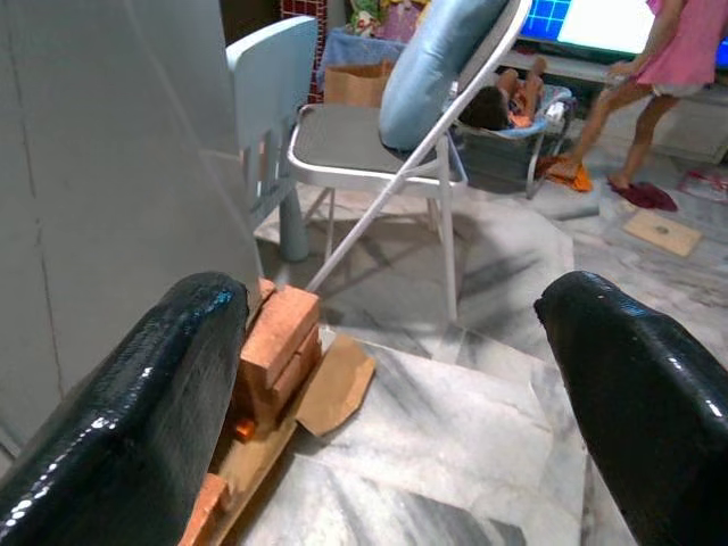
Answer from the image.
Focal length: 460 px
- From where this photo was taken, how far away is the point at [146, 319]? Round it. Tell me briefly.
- About 7 cm from the camera.
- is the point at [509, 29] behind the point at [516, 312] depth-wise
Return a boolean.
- False
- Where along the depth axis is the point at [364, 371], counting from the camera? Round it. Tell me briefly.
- 101 cm from the camera.
